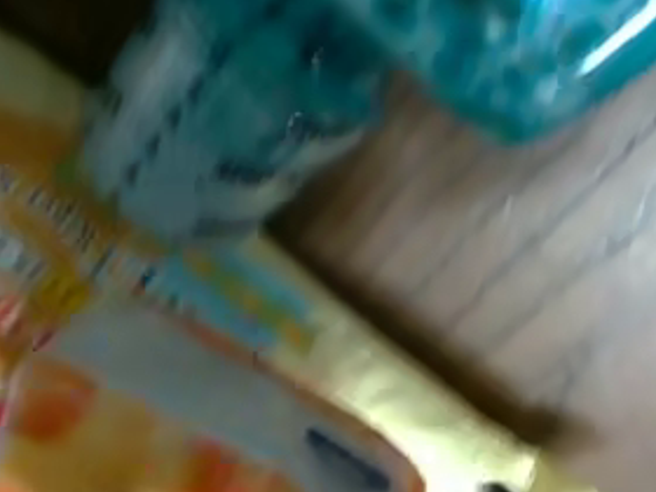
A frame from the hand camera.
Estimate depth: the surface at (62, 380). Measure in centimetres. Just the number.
8.8
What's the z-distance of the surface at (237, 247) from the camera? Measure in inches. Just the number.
5.1
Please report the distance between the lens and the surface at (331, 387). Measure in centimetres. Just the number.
13.4
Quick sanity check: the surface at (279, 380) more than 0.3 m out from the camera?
no
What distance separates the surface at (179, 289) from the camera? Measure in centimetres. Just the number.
12.3
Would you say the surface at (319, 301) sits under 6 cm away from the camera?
no
